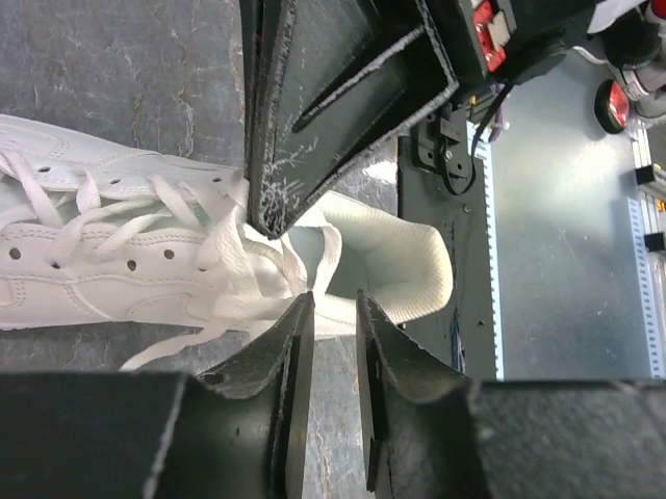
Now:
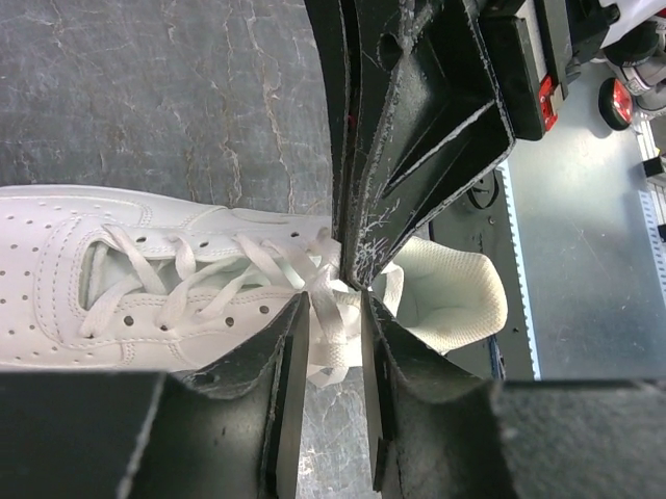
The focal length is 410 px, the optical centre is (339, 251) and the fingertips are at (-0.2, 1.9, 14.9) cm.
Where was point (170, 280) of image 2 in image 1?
[70, 215]
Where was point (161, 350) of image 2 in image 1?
[57, 292]
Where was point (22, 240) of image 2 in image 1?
out of view
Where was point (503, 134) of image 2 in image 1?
[439, 72]
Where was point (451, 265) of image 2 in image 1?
[397, 236]
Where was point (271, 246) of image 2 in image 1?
[185, 188]
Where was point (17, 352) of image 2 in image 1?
out of view
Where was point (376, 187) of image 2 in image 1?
[284, 118]
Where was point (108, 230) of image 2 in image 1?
[5, 155]
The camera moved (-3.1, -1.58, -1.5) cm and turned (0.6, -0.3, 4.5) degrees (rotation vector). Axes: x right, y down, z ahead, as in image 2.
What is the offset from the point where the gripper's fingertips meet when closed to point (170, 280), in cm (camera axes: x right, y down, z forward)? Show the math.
Match in image 1: (70, 215)
Lens distortion: small
With the camera's turn undone = (70, 215) rotated by (-0.6, 0.3, -4.5) degrees = (71, 240)
Parallax in x = 71 - 170 = -99 px
Pixels from centre = 71 - 339 = -268 px
Depth = (focal length * move right - pixels from centre * move ahead) / parallax = (410 * (-3.1) - (-268) * (-1.5)) / (-99) = (-1271 - 402) / (-99) = -1673 / (-99) = 16.9 cm
Right of the camera = (x - centre x) * depth / focal length = (170 - 339) * 16.9 / 410 = -7.0 cm
Down from the camera = (y - centre y) * depth / focal length = (280 - 251) * 16.9 / 410 = 1.2 cm
Offset = (right, down, depth) - fingertips = (-7.0, 1.2, 16.9) - (-0.2, 1.9, 14.9) = (-6.8, -0.7, 2.0) cm
Between the fingers? no
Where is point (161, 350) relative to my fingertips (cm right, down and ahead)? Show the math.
Match in image 1: (57, 292)
Lens distortion: small
With the camera's turn undone = (57, 292) rotated by (-0.6, 0.3, -4.5) degrees = (64, 318)
Parallax in x = 64 - 161 = -97 px
Pixels from centre = 64 - 339 = -275 px
Depth = (focal length * move right - pixels from centre * move ahead) / parallax = (410 * (-3.1) - (-275) * (-1.5)) / (-97) = (-1271 - 412.5) / (-97) = -1683.5 / (-97) = 17.4 cm
Right of the camera: about -7.6 cm
Down from the camera: about 4.3 cm
Offset = (right, down, depth) - fingertips = (-7.6, 4.3, 17.4) - (-0.2, 1.9, 14.9) = (-7.4, 2.4, 2.5) cm
Between the fingers? no
